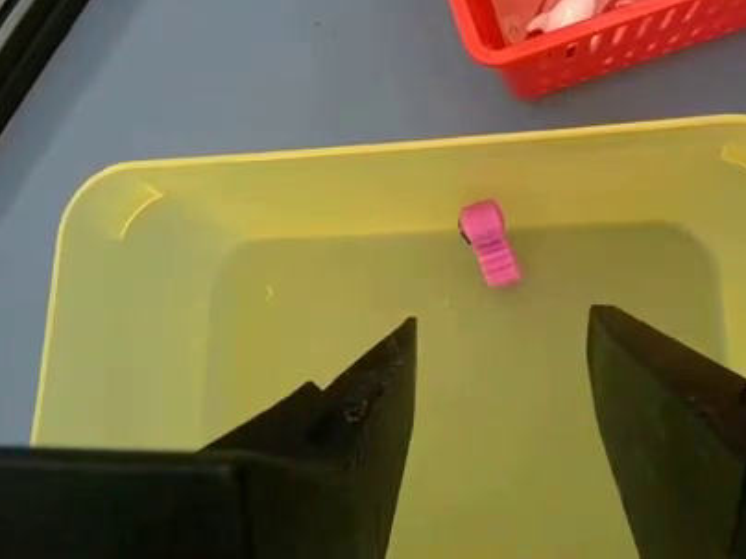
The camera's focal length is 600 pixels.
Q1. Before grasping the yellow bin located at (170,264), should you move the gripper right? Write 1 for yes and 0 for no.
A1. 0

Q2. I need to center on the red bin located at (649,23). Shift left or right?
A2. right

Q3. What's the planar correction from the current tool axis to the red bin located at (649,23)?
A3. right: 48 millimeters and up: 54 millimeters

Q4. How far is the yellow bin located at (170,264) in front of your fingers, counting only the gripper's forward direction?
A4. ~82 millimeters

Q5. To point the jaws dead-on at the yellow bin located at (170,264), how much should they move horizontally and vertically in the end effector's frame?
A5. left: 96 millimeters and down: 20 millimeters

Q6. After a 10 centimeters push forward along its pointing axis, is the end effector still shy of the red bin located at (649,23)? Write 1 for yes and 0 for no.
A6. 0

